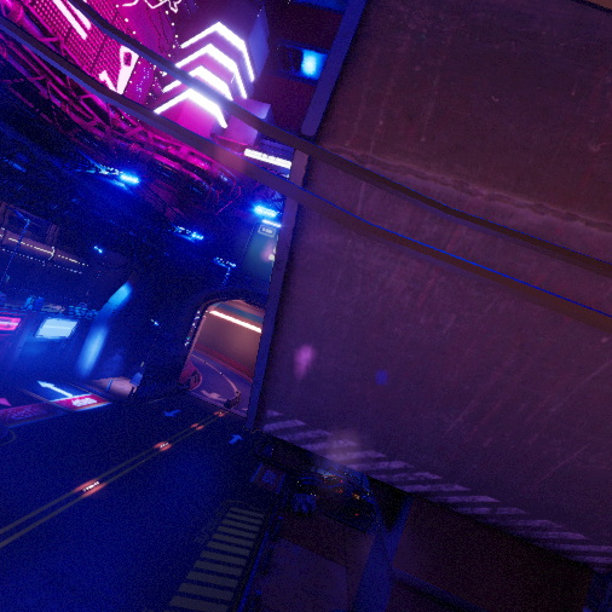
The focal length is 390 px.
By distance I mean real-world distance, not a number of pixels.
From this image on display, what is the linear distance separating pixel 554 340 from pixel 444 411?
5.31 ft

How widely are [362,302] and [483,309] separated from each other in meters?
1.23

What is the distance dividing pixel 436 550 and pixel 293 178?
6039 millimetres

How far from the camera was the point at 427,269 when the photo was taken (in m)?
3.97

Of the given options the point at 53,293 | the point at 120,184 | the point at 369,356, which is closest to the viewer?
the point at 369,356

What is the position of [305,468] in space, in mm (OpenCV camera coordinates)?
(-118, 12377, 29848)

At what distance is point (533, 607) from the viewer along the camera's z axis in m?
6.09

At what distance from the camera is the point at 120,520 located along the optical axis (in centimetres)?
1529

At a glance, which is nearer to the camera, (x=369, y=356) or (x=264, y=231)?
(x=369, y=356)

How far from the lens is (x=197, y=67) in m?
37.9

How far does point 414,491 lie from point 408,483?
221mm

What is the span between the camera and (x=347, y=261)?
419cm

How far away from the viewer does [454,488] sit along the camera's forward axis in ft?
19.5

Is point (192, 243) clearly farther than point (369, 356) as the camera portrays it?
Yes

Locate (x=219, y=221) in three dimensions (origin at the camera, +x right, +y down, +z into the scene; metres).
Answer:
(-7.91, -7.66, 34.59)

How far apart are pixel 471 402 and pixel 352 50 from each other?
161 inches

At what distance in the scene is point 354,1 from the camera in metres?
3.61

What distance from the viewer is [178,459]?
75.7ft

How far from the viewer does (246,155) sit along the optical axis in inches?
1518

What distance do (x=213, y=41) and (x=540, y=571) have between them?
151ft

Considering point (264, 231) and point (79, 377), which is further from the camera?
point (264, 231)

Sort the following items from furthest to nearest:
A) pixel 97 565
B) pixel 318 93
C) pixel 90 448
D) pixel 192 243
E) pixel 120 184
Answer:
pixel 192 243 > pixel 90 448 > pixel 120 184 > pixel 97 565 > pixel 318 93

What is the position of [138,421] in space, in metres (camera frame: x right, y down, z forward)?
(-11.70, 8.02, 26.49)
